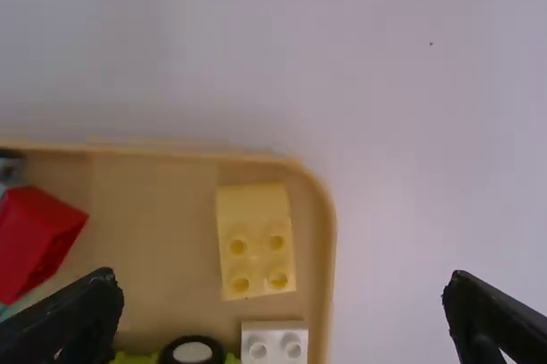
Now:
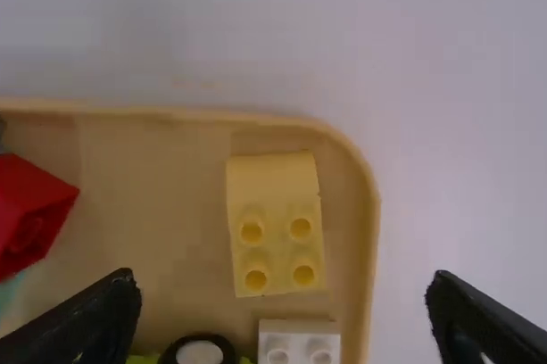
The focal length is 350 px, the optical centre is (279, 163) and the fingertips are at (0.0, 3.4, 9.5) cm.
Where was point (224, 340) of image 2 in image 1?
[213, 341]
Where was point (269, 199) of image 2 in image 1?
[251, 220]
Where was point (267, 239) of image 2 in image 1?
[250, 252]
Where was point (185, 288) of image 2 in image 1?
[178, 298]
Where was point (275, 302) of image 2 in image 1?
[254, 307]
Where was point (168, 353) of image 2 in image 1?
[166, 352]
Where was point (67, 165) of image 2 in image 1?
[78, 195]
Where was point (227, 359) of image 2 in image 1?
[216, 354]
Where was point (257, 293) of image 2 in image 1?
[241, 296]
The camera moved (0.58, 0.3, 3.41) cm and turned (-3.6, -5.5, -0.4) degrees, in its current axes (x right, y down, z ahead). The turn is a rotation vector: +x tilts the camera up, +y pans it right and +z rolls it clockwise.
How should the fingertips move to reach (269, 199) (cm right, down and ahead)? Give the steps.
Same point in image 1: (251, 220)
Lens distortion: small
Without the rotation = (251, 220) rotated by (3.6, 5.5, 0.4) degrees = (284, 197)
Parallax in x = 284 - 269 = 15 px
Pixels from centre = 284 - 279 = 5 px
Depth = (focal length * move right - pixels from centre * move ahead) / parallax = (350 * 0.58 - 5 * 3.41) / 15 = (203 - 17.05) / 15 = 185.95 / 15 = 12.4 cm
Right of the camera = (x - centre x) * depth / focal length = (269 - 279) * 12.4 / 350 = -0.4 cm
Down from the camera = (y - centre y) * depth / focal length = (199 - 163) * 12.4 / 350 = 1.3 cm
Offset = (right, down, depth) - fingertips = (-0.4, 1.3, 12.4) - (0.0, 3.4, 9.5) = (-0.4, -2.1, 2.9) cm
Between the fingers? no
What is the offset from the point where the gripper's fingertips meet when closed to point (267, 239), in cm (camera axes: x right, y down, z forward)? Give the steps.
Same point in image 1: (250, 252)
Lens distortion: small
Without the rotation = (250, 252) rotated by (3.6, 5.5, 0.4) degrees = (283, 229)
Parallax in x = 283 - 267 = 16 px
Pixels from centre = 283 - 279 = 4 px
Depth = (focal length * move right - pixels from centre * move ahead) / parallax = (350 * 0.58 - 4 * 3.41) / 16 = (203 - 13.64) / 16 = 189.36 / 16 = 11.8 cm
Right of the camera = (x - centre x) * depth / focal length = (267 - 279) * 11.8 / 350 = -0.4 cm
Down from the camera = (y - centre y) * depth / focal length = (239 - 163) * 11.8 / 350 = 2.6 cm
Offset = (right, down, depth) - fingertips = (-0.4, 2.6, 11.8) - (0.0, 3.4, 9.5) = (-0.4, -0.8, 2.3) cm
Between the fingers? no
